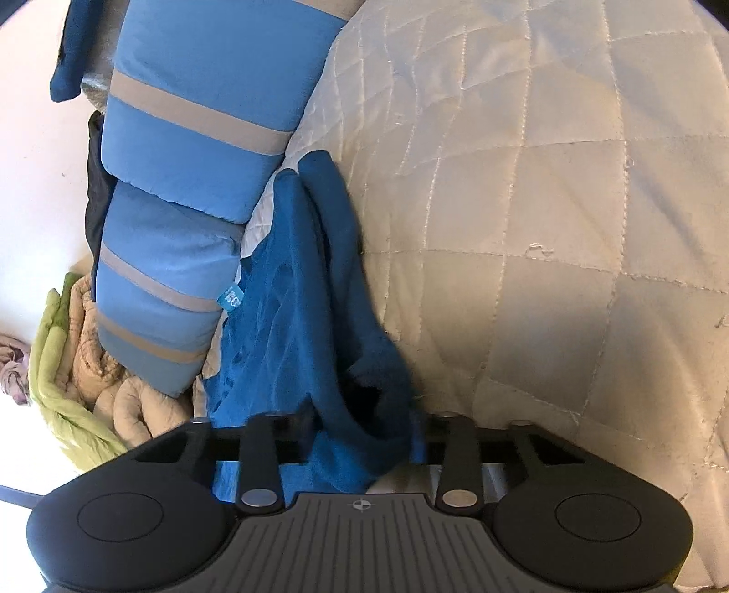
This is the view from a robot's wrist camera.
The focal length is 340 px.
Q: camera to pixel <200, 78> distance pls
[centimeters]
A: approximately 31.9 cm
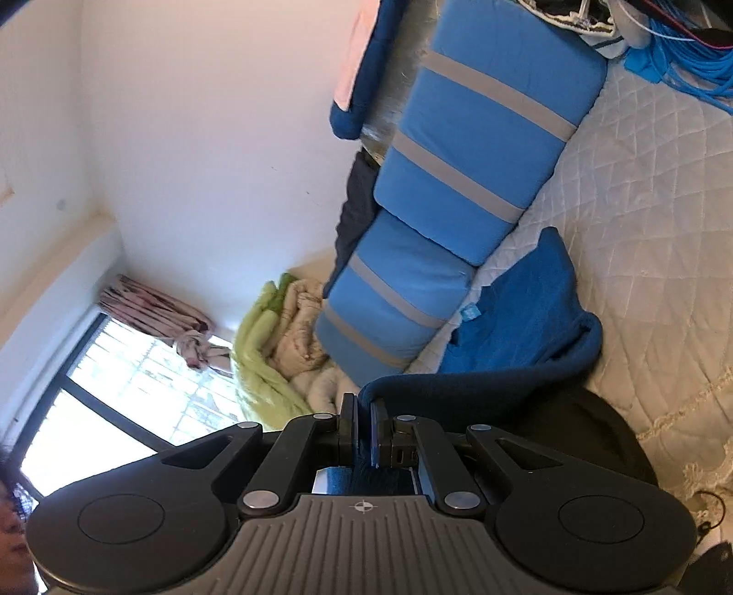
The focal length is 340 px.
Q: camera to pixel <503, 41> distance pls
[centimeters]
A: approximately 41.8 cm
